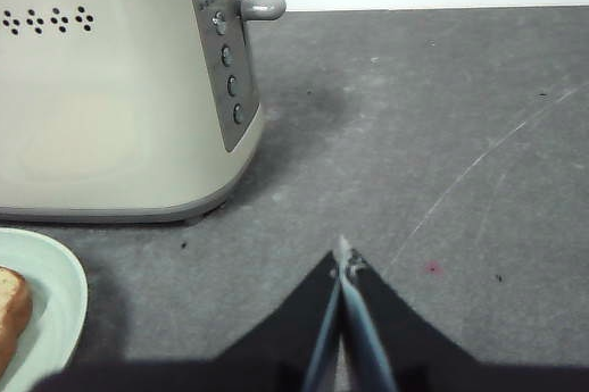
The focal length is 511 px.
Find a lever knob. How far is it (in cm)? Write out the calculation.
Pixel: (260, 5)
Edges: (240, 8), (285, 8)
Size in the image = 285 - 240 = 45 px
True size ≈ 3.0 cm
Distance from the camera = focal length · true size / size in the image = 511 · 3.0 / 45 = 34.1 cm
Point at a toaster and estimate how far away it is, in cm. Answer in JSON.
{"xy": [97, 64], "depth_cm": 27.8}
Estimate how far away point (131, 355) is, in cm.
26.5
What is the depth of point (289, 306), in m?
0.097
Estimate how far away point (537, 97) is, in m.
0.479
